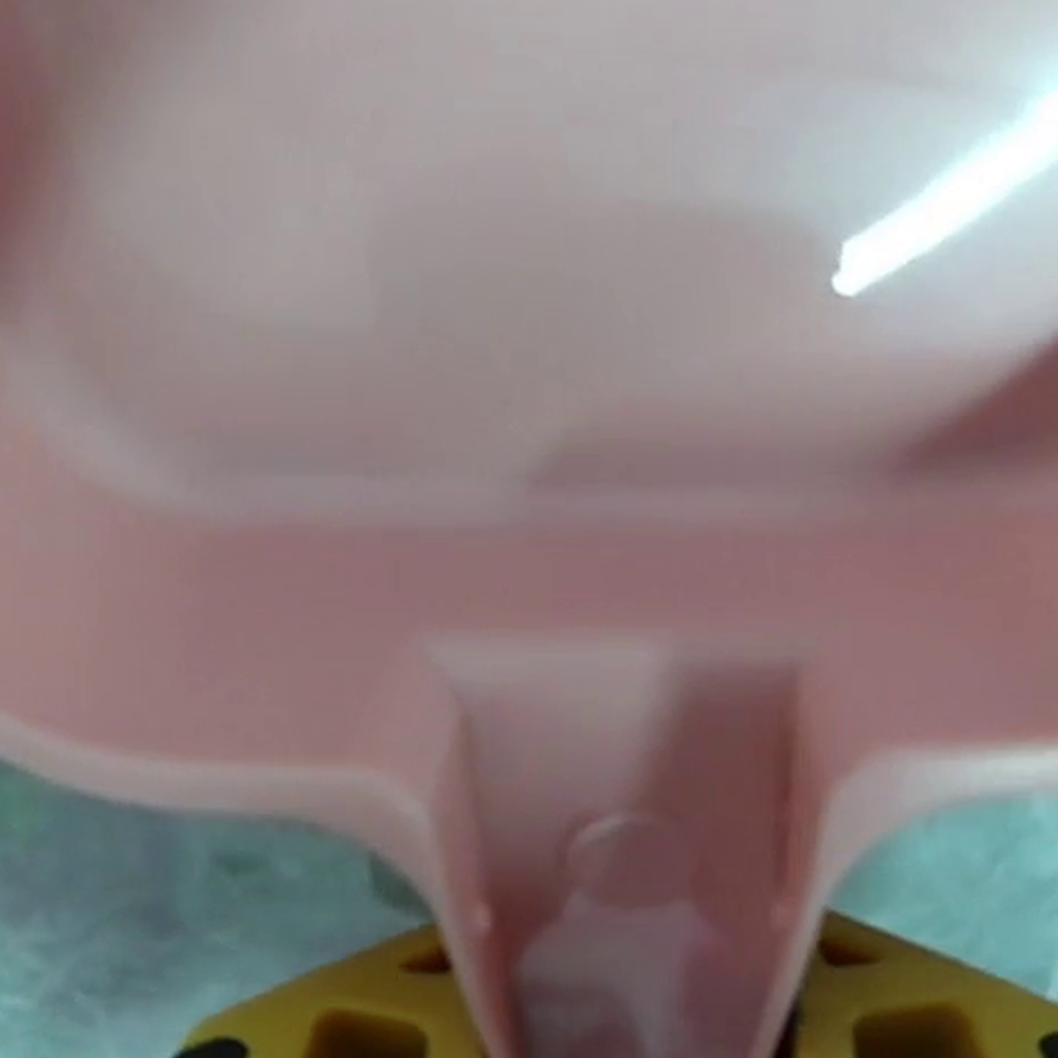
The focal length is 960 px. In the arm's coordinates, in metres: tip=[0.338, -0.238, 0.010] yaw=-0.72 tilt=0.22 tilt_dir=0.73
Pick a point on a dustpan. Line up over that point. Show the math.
Dustpan: pixel (672, 218)
Spot straight below the gripper: (669, 940)
Gap right in the picture ≈ -0.002 m
Gap up in the picture ≈ 0.070 m
Picture right, in the arm's axes = (cos(yaw), sin(yaw)) = (cos(-0.72), sin(-0.72)) = (0.752, -0.659)
Picture up, in the arm's axes = (-sin(yaw), cos(yaw)) = (0.659, 0.752)
Move = gap right × picture right + gap up × picture up = -0.002 × (0.752, -0.659) + 0.070 × (0.659, 0.752) = (0.045, 0.054) m
Goal = tip + move = (0.338, -0.238) + (0.045, 0.054) = (0.383, -0.184) m
Distance to move = √(0.045² + 0.054²) = 0.070 m
Lined up before the move (within 0.02 m)? 0.070 ≥ 0.02, so no
